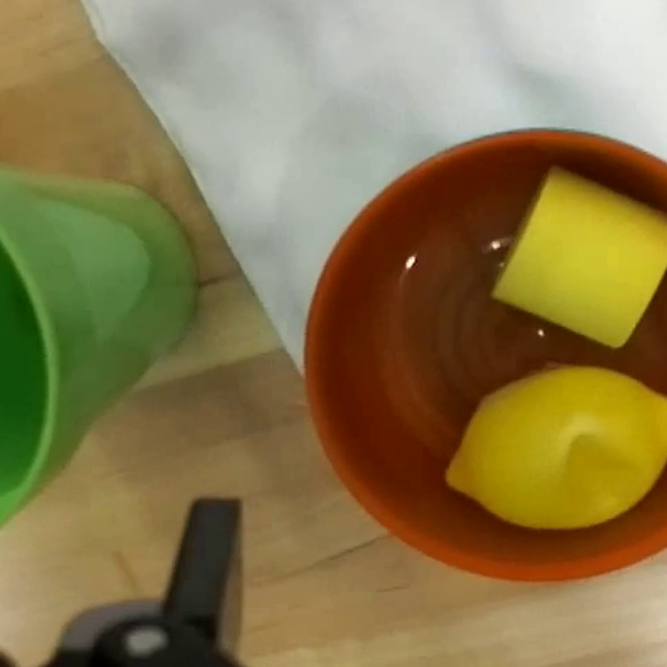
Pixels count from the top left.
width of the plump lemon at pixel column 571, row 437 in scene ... 5.0 cm
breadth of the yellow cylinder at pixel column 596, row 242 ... 3.6 cm
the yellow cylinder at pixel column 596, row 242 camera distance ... 25.1 cm
